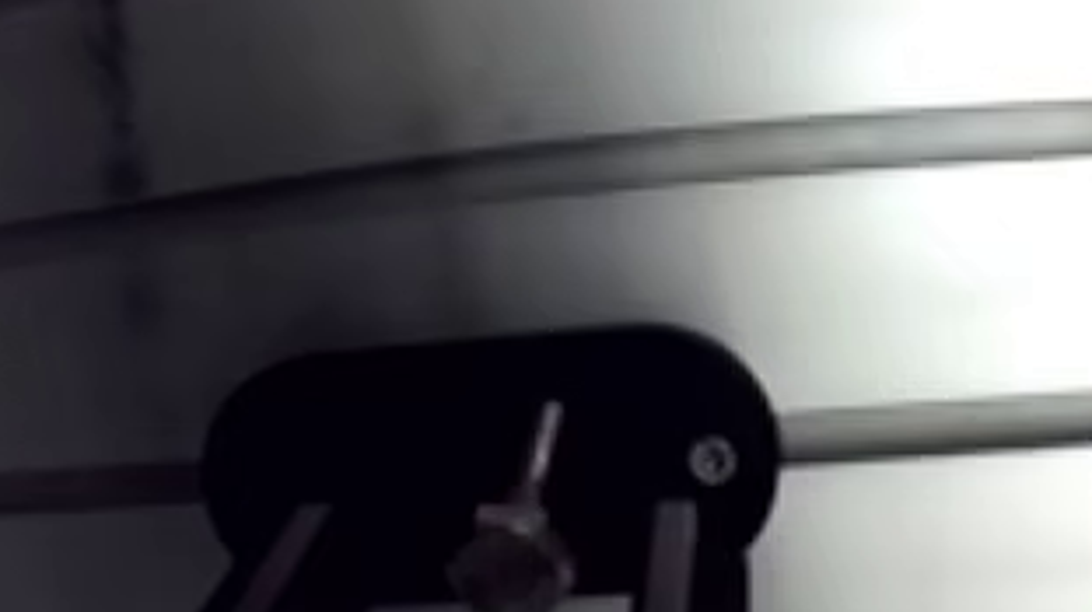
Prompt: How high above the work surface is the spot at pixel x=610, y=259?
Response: 0 inches

